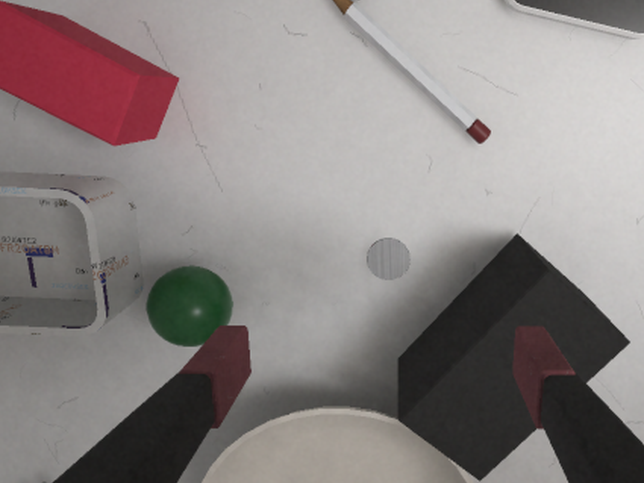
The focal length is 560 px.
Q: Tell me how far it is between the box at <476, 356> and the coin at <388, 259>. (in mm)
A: 76
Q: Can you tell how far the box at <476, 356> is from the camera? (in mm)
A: 227
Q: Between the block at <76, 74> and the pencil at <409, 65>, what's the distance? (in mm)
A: 136
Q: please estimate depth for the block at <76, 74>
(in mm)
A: 238
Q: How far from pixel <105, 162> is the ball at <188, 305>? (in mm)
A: 85
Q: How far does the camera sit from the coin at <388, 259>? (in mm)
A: 284
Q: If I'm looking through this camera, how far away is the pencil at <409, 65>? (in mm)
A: 254
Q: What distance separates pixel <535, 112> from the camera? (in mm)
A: 258
